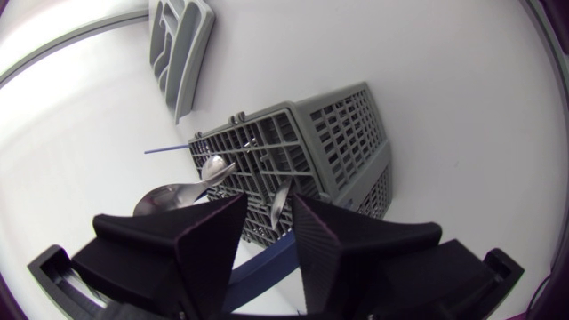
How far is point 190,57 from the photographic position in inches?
13.38

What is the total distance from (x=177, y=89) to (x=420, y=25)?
0.57 metres

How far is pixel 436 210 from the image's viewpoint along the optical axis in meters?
0.16

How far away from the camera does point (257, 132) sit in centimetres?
13.4

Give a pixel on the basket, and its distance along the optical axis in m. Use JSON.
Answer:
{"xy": [347, 133], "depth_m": 0.142}

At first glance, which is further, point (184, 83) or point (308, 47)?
point (184, 83)

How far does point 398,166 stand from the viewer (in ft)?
0.61

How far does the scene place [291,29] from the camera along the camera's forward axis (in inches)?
8.52

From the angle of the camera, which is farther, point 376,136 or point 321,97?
point 376,136

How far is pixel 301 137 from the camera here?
108mm

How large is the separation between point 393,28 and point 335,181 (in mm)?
146

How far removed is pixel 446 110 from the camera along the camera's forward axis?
13.0cm

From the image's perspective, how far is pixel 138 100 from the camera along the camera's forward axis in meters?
0.72

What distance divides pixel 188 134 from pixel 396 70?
0.64 metres

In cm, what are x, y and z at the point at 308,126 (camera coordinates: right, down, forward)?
(1.7, -1.0, 10.8)

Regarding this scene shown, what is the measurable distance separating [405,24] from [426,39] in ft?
0.07

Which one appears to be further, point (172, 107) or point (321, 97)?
point (172, 107)

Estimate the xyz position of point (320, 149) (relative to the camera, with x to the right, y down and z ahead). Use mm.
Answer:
(25, 3, 112)
